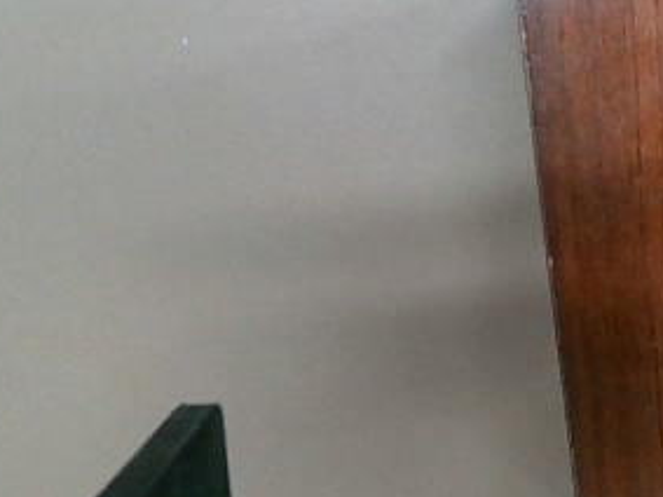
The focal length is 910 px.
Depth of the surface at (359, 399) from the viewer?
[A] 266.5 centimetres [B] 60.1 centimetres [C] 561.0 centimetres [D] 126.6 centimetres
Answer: B
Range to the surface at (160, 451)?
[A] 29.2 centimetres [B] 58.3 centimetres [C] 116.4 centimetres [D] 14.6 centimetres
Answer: D
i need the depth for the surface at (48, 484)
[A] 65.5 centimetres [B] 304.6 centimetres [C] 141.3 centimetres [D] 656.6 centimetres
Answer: A
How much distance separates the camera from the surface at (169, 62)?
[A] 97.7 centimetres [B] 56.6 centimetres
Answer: B
